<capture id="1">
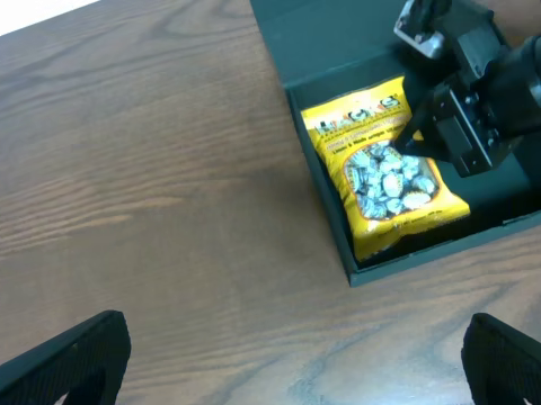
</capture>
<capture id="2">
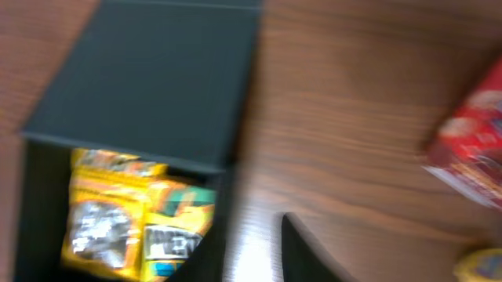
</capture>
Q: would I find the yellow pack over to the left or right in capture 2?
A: left
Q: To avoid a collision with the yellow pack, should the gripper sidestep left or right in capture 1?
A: left
